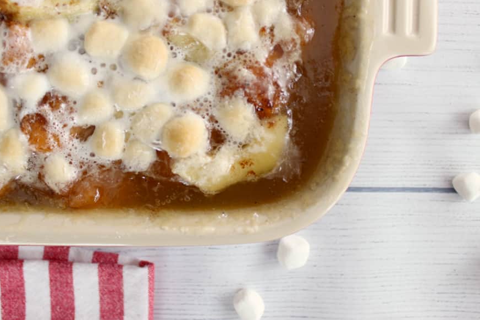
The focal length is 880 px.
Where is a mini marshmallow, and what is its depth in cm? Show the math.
Location: (293, 252)
Edge pixels: (286, 268), (299, 236)
Size in pixels = sqrt((299 - 286)^2 + (268 - 236)^2) = 35 px
Actual size ≈ 1.4 cm
Depth = focal length * actual size / size in pixels = 880 * 1.4 / 35 = 35.2 cm
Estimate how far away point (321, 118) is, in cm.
32.5
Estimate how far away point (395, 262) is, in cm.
35.6
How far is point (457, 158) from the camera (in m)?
0.36
